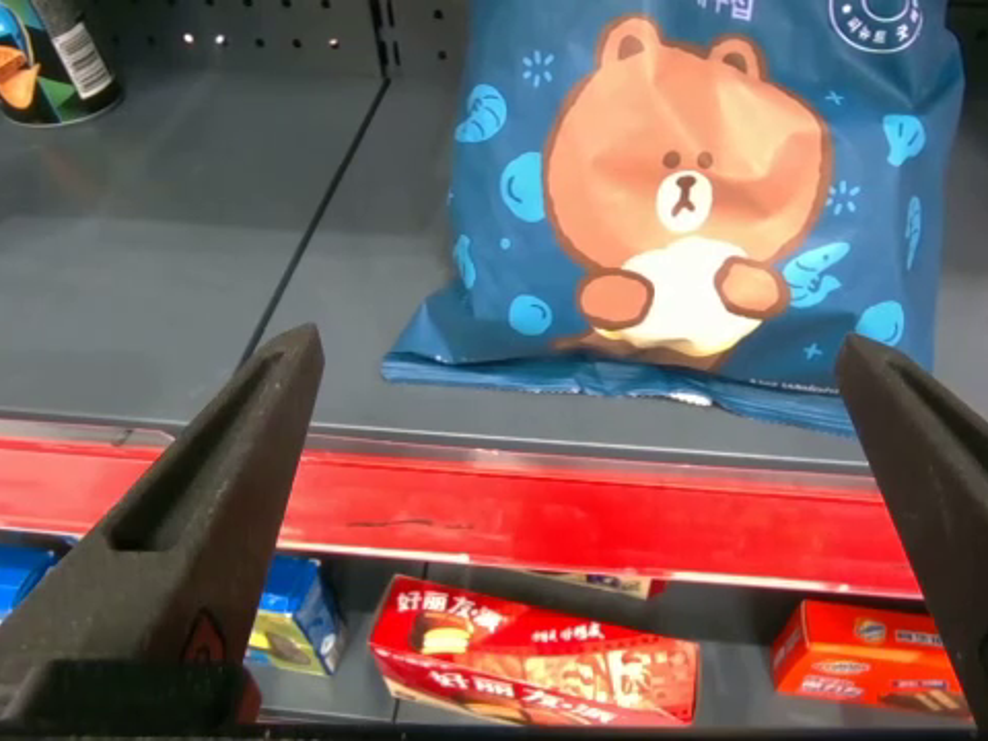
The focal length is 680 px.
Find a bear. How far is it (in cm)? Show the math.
Location: (704, 186)
Endpoints: (645, 360), (714, 42)
Size in the image = sqrt((714 - 645)^2 + (360 - 42)^2) = 325 px
Actual size ≈ 8.6 cm
Depth = focal length * actual size / size in the image = 680 * 8.6 / 325 = 18.0 cm
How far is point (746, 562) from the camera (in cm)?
21.6
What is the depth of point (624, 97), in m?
0.168
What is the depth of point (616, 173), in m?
0.175
